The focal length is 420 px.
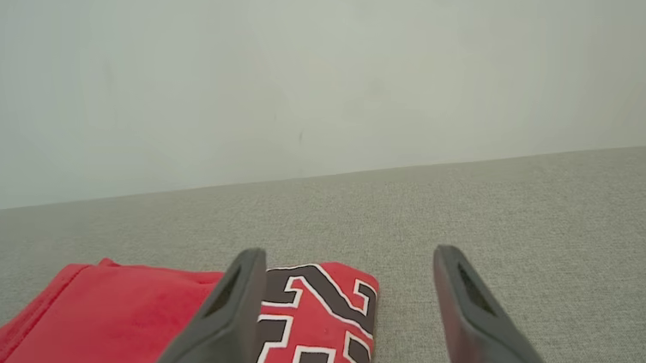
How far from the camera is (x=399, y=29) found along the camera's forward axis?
574 mm

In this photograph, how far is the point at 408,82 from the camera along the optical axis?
59.9 centimetres

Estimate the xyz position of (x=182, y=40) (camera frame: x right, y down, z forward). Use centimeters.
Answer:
(-19.7, -19.8, 62.7)

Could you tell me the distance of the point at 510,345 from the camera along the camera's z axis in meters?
0.072

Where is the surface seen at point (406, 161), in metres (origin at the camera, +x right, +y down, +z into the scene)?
(0.129, -0.031, 0.647)

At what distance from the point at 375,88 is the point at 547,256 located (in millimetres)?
395

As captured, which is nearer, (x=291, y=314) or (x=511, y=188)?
(x=291, y=314)

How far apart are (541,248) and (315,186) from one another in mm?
238

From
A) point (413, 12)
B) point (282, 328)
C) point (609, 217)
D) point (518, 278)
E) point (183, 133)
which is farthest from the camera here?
point (183, 133)

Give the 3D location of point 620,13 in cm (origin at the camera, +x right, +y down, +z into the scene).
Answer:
(38.4, -22.0, 52.0)

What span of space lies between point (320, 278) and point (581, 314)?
0.151m

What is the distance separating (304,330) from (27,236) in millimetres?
376

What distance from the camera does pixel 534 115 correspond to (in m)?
0.588

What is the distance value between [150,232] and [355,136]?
34.1cm

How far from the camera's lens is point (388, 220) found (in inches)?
13.61

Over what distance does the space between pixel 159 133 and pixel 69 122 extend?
0.491ft

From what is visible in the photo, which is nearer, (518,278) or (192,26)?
(518,278)

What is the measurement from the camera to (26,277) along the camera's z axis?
0.362 metres

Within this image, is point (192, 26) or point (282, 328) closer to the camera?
point (282, 328)

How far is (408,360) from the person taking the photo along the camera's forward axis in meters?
0.215

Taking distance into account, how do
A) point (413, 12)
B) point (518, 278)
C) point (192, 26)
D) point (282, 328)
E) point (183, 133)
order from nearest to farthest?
point (282, 328), point (518, 278), point (413, 12), point (192, 26), point (183, 133)

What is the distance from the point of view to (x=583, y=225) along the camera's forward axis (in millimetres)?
296

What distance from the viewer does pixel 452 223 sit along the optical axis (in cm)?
32.7
